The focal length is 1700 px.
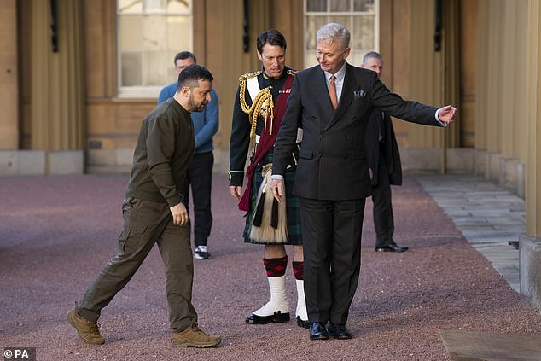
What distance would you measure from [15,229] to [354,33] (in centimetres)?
1282

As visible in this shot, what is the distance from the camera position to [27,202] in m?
23.0

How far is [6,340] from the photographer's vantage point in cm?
985

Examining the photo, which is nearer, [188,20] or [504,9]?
[504,9]

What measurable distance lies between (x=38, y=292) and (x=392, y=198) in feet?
36.4

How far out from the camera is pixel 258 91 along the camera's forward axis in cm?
1044

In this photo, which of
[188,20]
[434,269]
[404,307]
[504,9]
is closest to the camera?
[404,307]

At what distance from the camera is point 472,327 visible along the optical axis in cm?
1013

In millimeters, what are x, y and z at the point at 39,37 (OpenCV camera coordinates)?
(-4086, -2538, 30006)

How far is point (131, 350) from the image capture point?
936 cm

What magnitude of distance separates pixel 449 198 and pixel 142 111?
8.84m

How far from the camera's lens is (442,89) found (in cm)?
2931

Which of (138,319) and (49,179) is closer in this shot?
(138,319)

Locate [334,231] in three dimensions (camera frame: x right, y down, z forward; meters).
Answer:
(0.37, 0.30, 9.85)

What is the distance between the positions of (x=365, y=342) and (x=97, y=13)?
21367mm

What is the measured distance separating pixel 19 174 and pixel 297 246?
2030cm

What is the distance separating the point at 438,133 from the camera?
29.3 m

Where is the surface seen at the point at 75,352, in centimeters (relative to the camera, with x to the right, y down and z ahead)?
(-108, 95, 935)

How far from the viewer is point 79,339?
9.79 m

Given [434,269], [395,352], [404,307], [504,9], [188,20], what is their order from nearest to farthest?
[395,352] < [404,307] < [434,269] < [504,9] < [188,20]

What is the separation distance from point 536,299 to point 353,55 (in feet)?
64.2

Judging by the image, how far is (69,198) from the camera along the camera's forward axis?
23880 millimetres

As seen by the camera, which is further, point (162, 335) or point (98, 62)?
point (98, 62)
